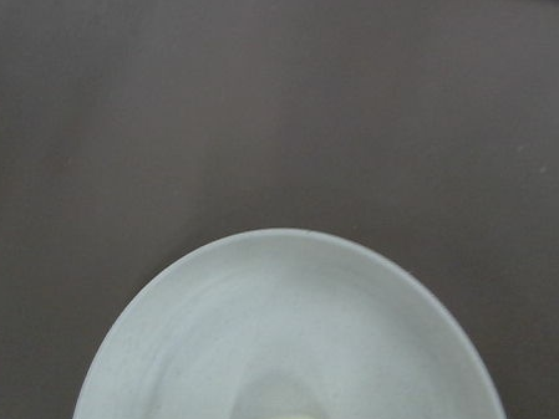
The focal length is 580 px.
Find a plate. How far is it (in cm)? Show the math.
Position in the image: (269, 325)
Opposite edges: (112, 327), (458, 327)
Apparent span = 458 − 112 = 346 px
Physical span ≈ 16.5 cm
Depth = focal length × physical span / apparent span = 580 × 16.5 / 346 = 27.7 cm
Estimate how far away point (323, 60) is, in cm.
33.2
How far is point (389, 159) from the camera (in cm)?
30.1
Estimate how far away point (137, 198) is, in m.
0.336
